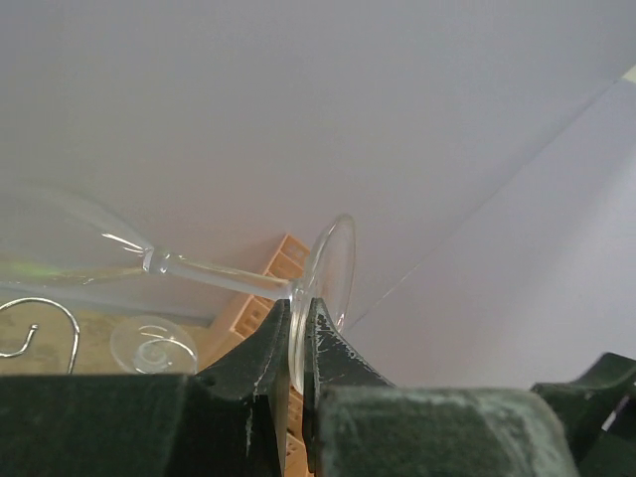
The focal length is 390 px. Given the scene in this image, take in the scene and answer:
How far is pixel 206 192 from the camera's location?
0.644m

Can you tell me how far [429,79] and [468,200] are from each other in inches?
13.92

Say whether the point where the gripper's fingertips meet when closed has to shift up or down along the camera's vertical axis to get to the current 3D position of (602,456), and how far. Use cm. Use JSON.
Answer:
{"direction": "down", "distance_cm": 9.6}

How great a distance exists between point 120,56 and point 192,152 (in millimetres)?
158

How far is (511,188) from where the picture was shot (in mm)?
884

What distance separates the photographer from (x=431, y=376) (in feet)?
2.946

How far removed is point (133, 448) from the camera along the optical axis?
3.1cm

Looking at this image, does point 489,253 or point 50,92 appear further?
point 489,253

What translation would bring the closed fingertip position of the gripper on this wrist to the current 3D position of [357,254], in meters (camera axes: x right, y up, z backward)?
(0.088, -0.005, -0.753)

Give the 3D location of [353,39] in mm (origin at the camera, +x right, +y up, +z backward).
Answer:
(43, 290, -550)

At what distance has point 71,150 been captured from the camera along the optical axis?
523 millimetres

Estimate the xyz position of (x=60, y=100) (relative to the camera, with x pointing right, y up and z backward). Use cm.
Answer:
(-32.9, 17.6, -47.8)

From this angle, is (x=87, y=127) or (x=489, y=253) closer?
(x=87, y=127)

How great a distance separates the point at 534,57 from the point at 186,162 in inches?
24.57

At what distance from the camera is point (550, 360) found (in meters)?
0.744

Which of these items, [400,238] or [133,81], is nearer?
[133,81]

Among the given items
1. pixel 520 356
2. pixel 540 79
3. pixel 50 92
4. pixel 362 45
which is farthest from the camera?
pixel 520 356

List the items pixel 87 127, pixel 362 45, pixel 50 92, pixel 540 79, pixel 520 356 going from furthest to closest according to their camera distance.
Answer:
pixel 520 356
pixel 540 79
pixel 362 45
pixel 87 127
pixel 50 92

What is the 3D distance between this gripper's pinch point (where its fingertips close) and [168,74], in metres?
0.470

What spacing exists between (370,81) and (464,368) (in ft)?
2.071

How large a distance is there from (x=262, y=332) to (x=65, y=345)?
25.90 inches

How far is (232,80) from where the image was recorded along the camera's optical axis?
53.4 centimetres

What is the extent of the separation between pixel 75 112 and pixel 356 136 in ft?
1.366

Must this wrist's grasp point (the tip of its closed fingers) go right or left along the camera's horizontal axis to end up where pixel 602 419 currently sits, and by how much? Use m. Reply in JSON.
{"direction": "right", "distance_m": 0.167}

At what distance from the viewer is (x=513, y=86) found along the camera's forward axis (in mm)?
706

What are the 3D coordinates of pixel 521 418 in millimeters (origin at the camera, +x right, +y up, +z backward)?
(17, -15, -33)

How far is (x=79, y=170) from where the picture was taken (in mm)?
547
